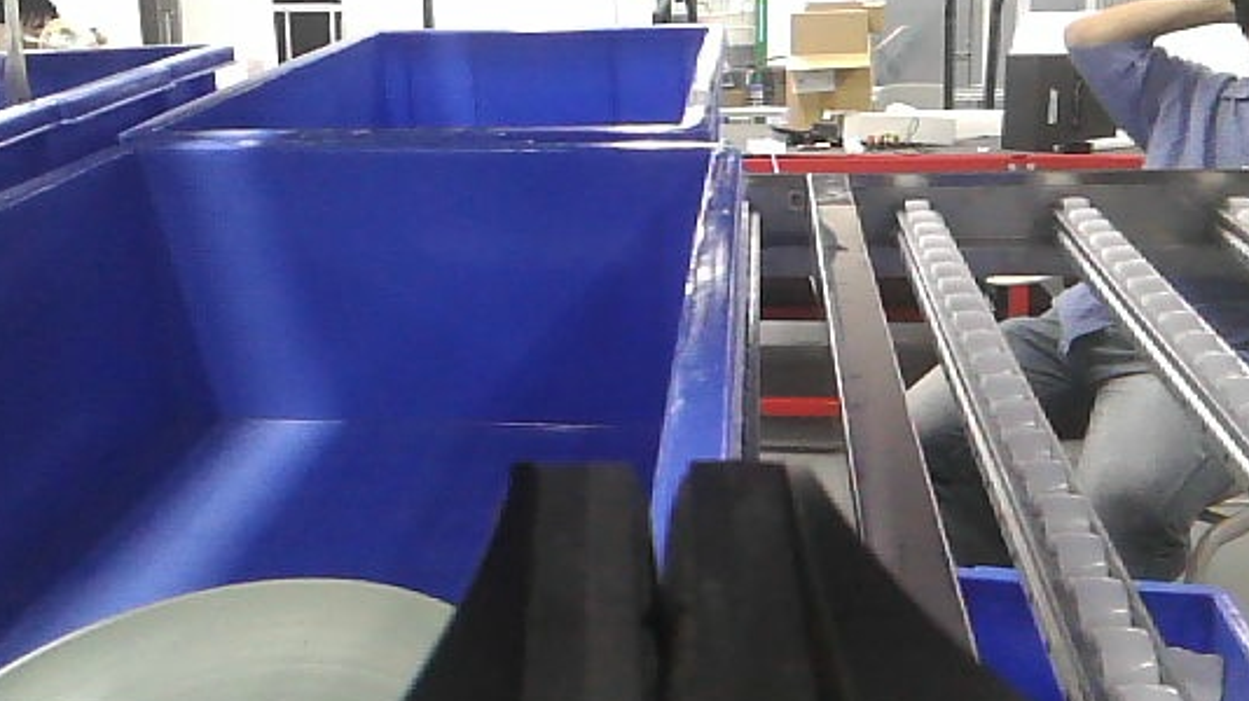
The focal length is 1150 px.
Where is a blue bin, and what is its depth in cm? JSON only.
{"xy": [616, 85], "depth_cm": 109.2}
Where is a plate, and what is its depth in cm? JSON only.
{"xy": [293, 650], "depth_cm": 46.6}
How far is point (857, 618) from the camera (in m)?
0.092
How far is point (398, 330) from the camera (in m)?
0.664
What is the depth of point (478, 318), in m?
0.659
